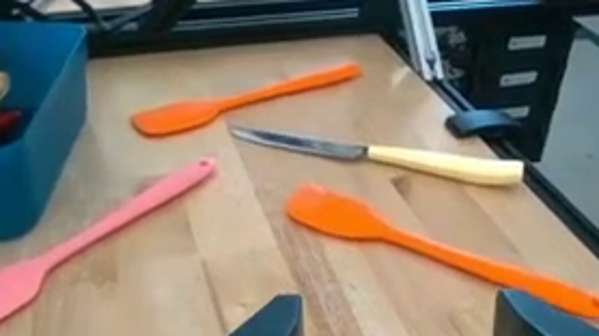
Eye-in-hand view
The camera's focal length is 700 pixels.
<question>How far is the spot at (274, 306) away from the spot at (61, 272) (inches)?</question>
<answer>13.0 inches.</answer>
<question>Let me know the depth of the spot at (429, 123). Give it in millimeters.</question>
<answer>559 millimeters.</answer>
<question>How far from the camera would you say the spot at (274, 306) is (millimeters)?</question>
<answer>100 millimeters.</answer>
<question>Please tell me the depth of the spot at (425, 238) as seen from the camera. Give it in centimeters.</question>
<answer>42.1 centimeters.</answer>
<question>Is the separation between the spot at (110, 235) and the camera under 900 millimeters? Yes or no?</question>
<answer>Yes.</answer>
